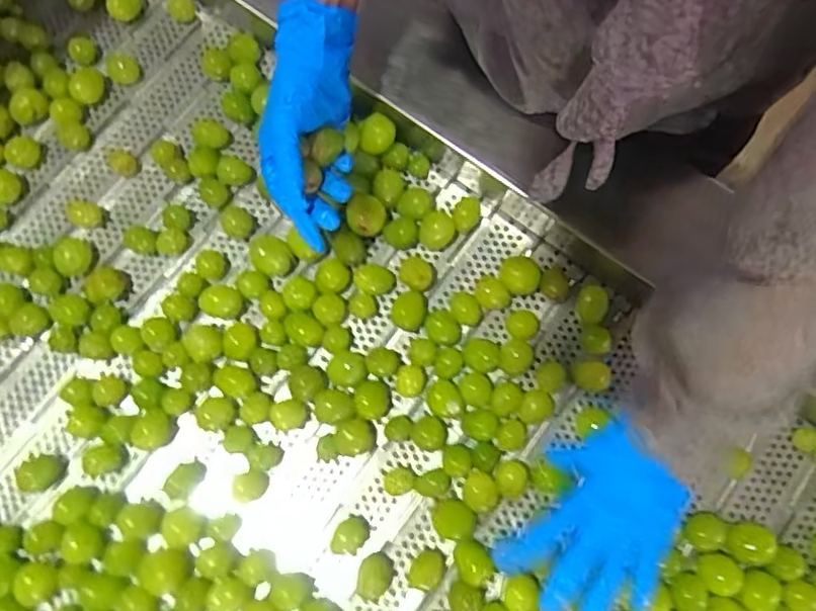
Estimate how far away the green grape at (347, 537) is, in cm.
51.5
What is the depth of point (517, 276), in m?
0.55
